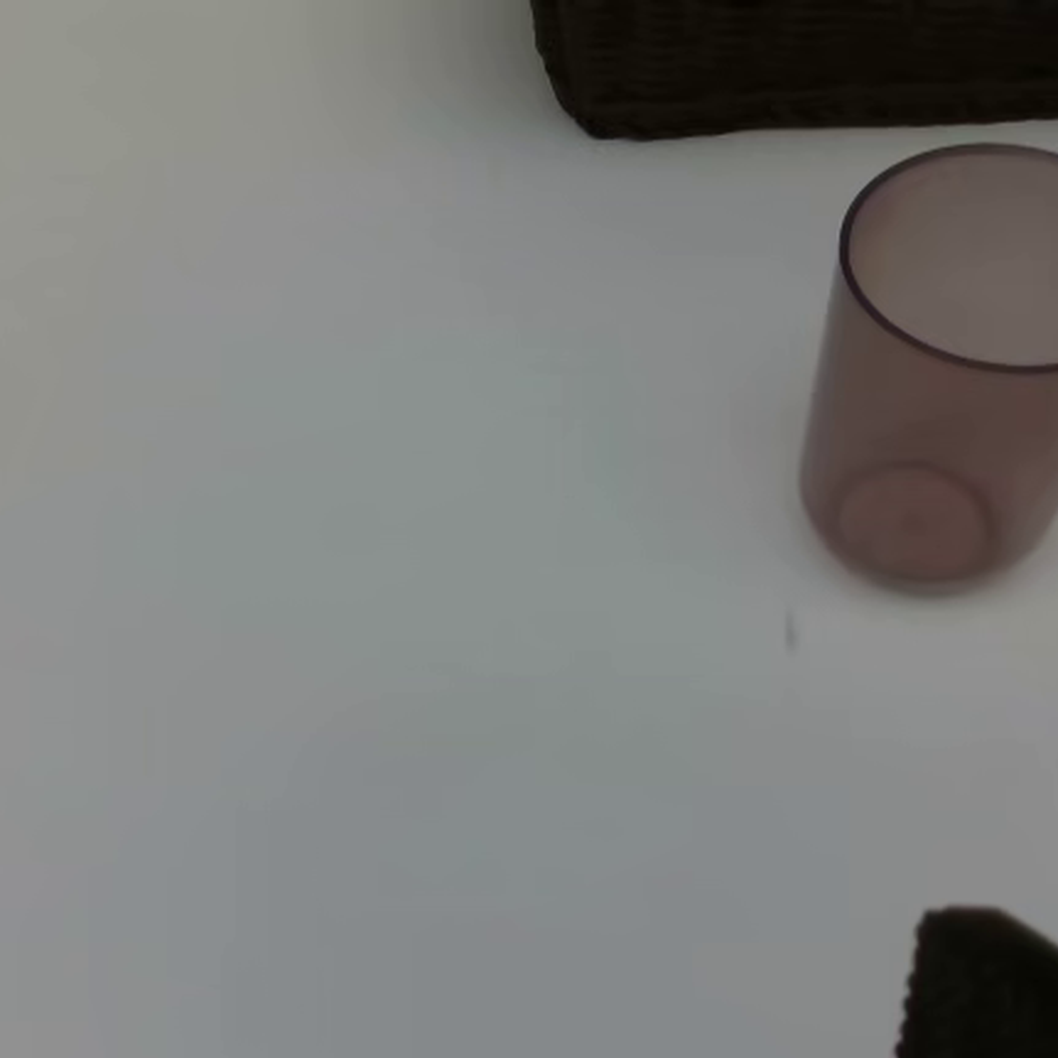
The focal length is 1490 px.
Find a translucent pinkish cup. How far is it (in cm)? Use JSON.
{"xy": [997, 300], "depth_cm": 37.6}
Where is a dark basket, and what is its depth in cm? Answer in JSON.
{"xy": [637, 67], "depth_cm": 46.8}
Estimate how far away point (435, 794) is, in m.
0.37
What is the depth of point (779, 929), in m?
0.35
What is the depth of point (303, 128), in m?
0.51
